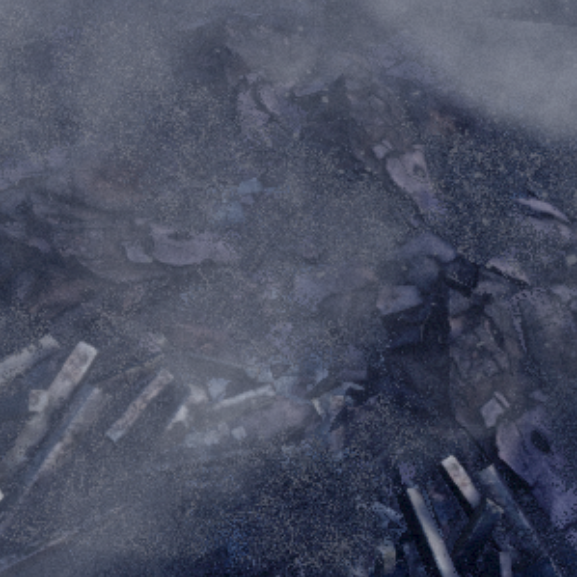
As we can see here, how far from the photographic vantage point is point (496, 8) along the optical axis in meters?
11.0

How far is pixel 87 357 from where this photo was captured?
22.1 ft

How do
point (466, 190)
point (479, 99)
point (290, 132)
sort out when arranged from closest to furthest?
point (466, 190) → point (290, 132) → point (479, 99)

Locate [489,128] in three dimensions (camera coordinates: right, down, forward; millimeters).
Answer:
(3332, -2603, 9852)

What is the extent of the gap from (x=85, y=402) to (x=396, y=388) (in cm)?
320

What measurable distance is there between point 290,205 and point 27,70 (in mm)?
5240

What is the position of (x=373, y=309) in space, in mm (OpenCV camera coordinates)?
(1063, 268, 7325)

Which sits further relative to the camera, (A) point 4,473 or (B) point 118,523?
(A) point 4,473

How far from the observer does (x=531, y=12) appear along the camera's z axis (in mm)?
10880

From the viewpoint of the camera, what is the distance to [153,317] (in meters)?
7.41

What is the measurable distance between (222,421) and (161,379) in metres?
0.79

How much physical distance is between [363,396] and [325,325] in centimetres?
105

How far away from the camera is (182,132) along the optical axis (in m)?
9.40

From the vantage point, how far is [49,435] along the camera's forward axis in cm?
640

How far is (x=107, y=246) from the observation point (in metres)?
7.64

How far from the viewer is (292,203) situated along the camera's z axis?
858 cm

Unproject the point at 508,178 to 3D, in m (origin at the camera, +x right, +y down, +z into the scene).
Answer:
(3.35, -1.64, 8.99)

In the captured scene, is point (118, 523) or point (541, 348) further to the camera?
point (541, 348)

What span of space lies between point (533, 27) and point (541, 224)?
4729 millimetres

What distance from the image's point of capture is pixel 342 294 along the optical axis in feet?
24.8

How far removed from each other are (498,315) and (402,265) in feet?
4.80

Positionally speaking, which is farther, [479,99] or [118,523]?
[479,99]

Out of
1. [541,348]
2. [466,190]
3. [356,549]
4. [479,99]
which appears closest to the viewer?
[356,549]
